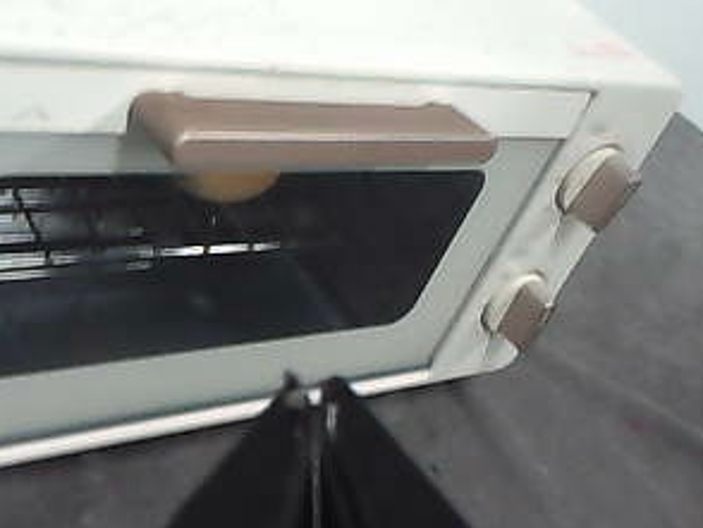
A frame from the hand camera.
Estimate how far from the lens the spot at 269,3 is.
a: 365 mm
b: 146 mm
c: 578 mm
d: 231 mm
a
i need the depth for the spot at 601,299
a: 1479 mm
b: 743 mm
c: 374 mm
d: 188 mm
b
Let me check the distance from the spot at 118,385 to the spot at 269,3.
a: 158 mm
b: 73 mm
a
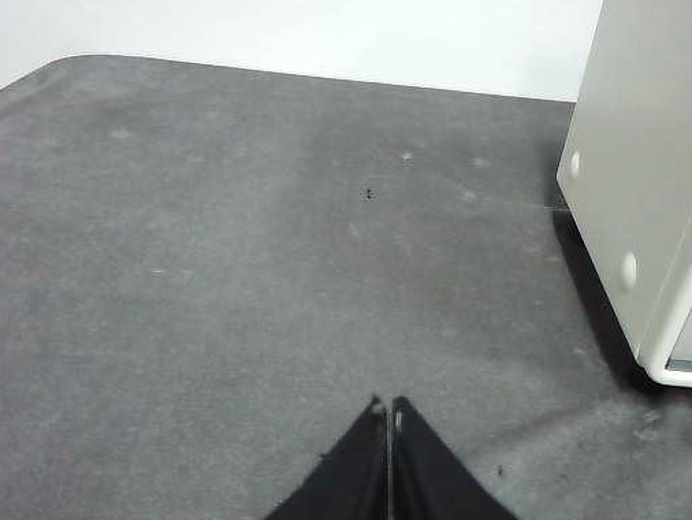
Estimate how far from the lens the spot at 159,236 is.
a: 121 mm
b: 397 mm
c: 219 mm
b
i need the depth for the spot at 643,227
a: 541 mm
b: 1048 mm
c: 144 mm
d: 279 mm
d
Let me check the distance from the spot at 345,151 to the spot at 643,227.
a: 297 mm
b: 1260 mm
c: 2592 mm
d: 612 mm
a
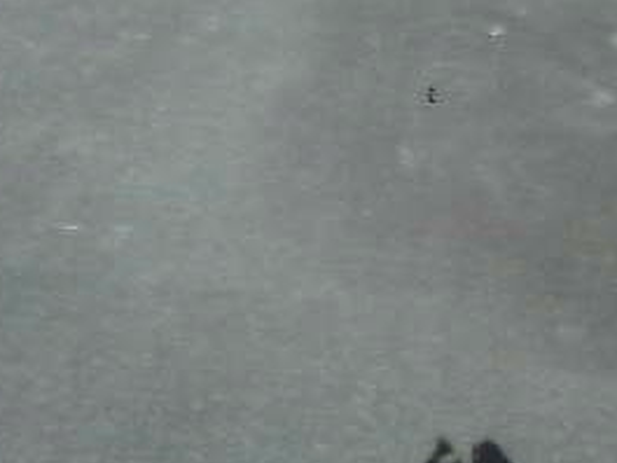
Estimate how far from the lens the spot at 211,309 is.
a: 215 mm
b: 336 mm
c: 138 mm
b
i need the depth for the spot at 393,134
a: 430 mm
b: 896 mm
a
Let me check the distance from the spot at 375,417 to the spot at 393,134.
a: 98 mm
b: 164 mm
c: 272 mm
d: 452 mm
b
